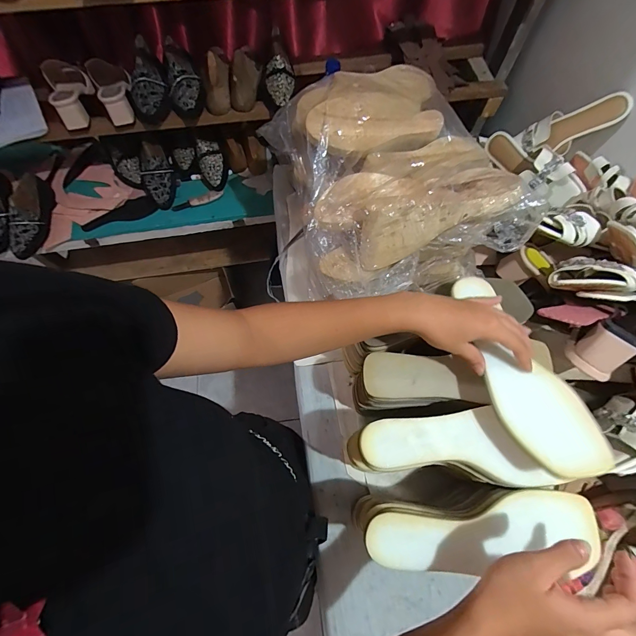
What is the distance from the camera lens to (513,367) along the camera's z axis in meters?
0.370

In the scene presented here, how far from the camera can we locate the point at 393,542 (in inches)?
13.30

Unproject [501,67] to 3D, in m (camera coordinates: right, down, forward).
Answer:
(0.507, -0.691, 0.913)

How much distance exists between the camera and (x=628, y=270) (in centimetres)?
47.8

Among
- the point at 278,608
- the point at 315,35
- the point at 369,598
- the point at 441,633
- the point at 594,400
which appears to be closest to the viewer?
the point at 441,633

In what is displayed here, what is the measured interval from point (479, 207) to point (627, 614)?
0.392 metres

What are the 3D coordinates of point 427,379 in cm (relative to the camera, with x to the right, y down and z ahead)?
(13.8, 7.7, 41.5)

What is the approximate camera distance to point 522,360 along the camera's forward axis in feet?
1.186

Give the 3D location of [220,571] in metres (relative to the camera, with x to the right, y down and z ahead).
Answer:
(-0.115, 0.300, 0.391)

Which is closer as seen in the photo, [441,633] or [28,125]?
[441,633]

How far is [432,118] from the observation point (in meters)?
0.514

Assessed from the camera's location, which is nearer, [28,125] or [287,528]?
[287,528]

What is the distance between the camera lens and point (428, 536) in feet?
1.117

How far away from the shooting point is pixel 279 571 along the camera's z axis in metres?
0.396

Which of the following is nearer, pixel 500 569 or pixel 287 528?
pixel 500 569

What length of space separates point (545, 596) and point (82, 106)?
1110 millimetres

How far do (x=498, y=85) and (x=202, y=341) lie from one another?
1.050 meters

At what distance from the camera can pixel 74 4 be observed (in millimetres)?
573

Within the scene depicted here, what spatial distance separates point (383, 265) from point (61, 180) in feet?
3.634

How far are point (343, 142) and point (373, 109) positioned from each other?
0.238 ft

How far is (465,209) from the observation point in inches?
16.18

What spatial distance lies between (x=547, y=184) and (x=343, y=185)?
19.90 inches

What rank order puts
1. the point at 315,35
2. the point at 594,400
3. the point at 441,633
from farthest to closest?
1. the point at 315,35
2. the point at 594,400
3. the point at 441,633
